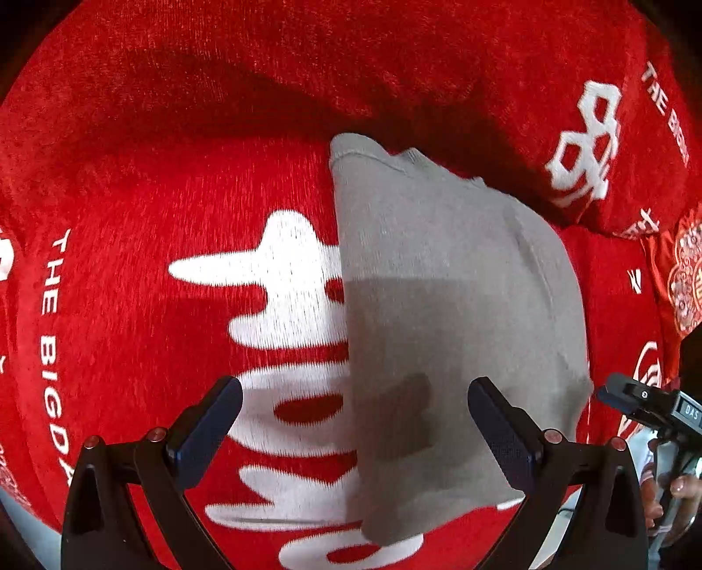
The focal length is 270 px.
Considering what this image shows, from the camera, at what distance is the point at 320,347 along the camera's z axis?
0.19 meters

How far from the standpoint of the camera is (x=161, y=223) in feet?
0.59

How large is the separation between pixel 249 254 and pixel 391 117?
6.04 inches

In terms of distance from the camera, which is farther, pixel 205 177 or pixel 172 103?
pixel 205 177

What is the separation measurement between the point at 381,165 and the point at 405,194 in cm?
3.1

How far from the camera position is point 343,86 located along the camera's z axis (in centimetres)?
14.6

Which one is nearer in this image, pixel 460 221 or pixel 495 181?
pixel 460 221

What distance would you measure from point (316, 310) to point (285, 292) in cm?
2.5

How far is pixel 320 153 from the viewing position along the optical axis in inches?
8.40

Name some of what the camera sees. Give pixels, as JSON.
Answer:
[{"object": "red blanket", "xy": [132, 176]}]

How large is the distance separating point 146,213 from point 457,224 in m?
0.26

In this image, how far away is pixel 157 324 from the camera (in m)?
0.17

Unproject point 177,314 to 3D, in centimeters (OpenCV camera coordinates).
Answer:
(-13.1, 1.2, 17.2)

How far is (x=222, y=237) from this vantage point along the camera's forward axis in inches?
7.45

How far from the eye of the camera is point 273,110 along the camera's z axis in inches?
6.41

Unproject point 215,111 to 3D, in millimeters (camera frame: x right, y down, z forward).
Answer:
(-104, -141, 150)

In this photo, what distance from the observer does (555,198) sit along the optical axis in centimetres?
23.7

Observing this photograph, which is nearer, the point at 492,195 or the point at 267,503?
the point at 267,503
